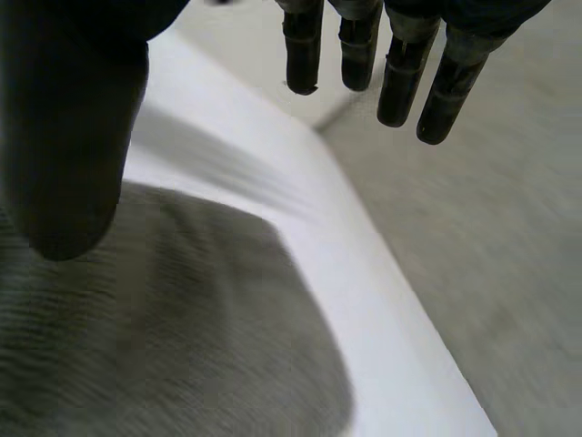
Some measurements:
<question>For the log: distance between the spot at (374, 370) and the spot at (275, 69)? Report lengths in mm.</question>
<answer>618 millimetres</answer>
<question>distance camera the spot at (374, 370)
Report lengths in mm.</question>
<answer>390 millimetres</answer>
<question>Is the distance from the camera to the spot at (275, 69) smaller than the distance from the camera to the spot at (569, 159)? (Y/N)</question>
<answer>N</answer>
<question>How far back from the lens is the spot at (369, 104)? Report lengths in mm.</question>
<answer>870 millimetres</answer>
<question>Report the depth value at the spot at (404, 264). Report lengths in mm.</question>
<answer>720 millimetres</answer>
<question>Based on this photo, what's the distance between the spot at (569, 159) and the spot at (404, 264)? Report lengths in mm.</question>
<answer>330 millimetres</answer>
<question>Is the spot at (401, 132) or is the spot at (513, 106) the farther one from the camera?</question>
<answer>The spot at (401, 132)</answer>
<question>what is distance between the spot at (513, 106) and the spot at (401, 132)
Report lengths in mm.</question>
<answer>216 millimetres</answer>
